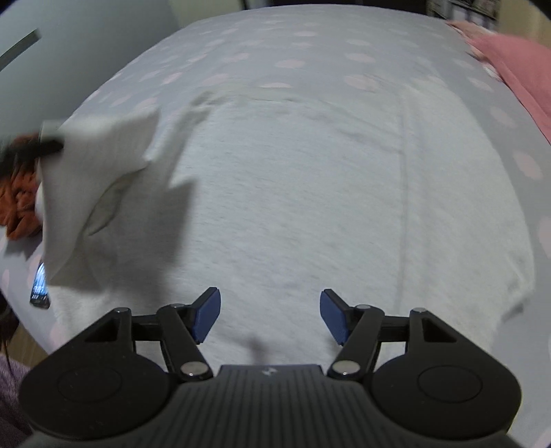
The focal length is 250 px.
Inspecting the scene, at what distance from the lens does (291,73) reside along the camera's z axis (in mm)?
468

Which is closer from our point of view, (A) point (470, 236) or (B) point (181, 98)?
(A) point (470, 236)

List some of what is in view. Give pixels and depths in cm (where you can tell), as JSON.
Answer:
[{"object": "light grey sweatshirt", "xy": [310, 192], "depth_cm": 28.9}, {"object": "phone", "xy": [39, 286]}, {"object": "rust-orange fleece garment", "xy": [19, 200]}]

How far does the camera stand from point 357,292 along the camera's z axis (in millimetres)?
223

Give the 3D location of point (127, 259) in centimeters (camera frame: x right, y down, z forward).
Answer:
(-17.5, 3.3, 28.1)

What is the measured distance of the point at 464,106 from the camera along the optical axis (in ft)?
1.12

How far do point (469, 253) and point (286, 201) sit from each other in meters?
0.21

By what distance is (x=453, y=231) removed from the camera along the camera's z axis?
0.23m

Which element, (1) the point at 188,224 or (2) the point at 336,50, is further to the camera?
(2) the point at 336,50

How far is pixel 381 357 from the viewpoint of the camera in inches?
6.66

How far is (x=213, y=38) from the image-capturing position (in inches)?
30.69

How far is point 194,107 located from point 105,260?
301 mm

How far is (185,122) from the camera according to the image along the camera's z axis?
0.40m

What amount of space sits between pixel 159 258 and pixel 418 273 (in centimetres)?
27.5

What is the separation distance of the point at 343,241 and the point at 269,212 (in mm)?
86

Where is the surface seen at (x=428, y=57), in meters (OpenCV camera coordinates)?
(0.424, -0.468, 0.475)

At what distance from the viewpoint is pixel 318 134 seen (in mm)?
340

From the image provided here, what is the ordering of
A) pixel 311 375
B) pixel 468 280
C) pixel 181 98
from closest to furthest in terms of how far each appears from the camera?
pixel 311 375 < pixel 468 280 < pixel 181 98
